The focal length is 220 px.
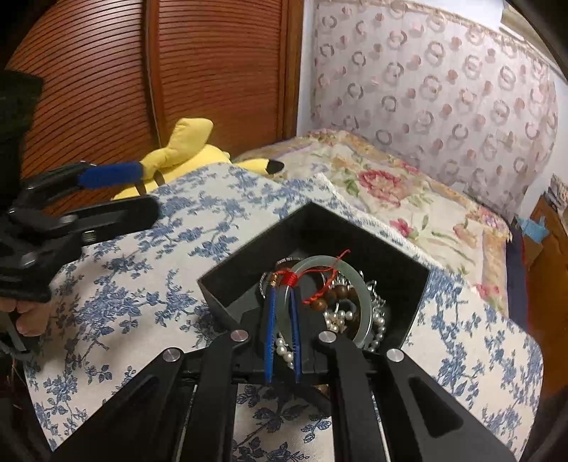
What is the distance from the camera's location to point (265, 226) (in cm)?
26.2

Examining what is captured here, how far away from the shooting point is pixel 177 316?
174 millimetres

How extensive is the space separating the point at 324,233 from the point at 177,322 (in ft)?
0.525

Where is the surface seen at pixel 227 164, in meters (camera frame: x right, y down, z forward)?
(-0.103, -0.142, 0.384)

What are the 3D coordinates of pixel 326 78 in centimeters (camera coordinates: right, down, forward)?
(40.4, -150.7, 160.5)

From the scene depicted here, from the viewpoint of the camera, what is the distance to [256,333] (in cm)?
8.5

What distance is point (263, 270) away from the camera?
0.198 metres

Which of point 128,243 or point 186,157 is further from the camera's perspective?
point 186,157

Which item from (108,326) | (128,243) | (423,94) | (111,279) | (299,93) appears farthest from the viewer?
(299,93)

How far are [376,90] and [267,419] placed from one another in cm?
207.2

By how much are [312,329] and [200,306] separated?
13.3 cm

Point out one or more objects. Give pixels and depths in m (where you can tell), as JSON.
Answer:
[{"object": "open square black box", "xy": [249, 259], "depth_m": 0.171}, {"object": "red thread wrap", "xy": [289, 278]}, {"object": "blue-and-white floral cloth", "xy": [142, 284], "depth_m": 0.194}, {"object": "white pearl strand", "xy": [339, 318]}]

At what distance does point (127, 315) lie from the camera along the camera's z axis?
16.6cm

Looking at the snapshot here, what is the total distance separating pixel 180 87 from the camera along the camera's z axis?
60.1 centimetres

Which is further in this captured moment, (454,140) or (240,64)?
(454,140)

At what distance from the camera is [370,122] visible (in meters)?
1.637

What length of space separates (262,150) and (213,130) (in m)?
0.252

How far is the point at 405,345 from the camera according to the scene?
0.158 metres
